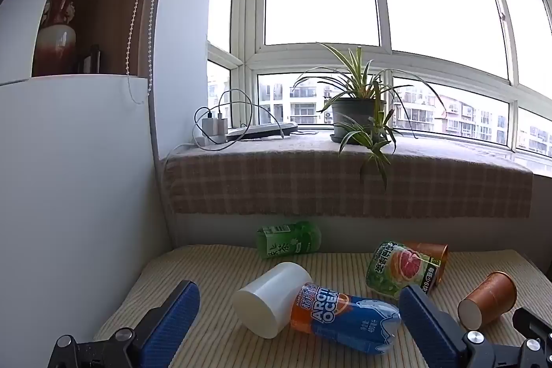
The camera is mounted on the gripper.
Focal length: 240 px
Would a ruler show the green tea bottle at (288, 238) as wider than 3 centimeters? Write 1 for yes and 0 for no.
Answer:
1
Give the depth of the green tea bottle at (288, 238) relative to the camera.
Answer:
around 44.3 centimeters
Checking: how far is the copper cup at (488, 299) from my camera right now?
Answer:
around 23.9 centimeters
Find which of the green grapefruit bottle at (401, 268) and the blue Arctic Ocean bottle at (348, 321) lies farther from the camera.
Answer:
the green grapefruit bottle
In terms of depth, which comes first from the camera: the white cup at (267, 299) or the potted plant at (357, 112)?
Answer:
the white cup
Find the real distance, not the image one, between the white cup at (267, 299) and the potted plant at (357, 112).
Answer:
around 46.3 centimeters
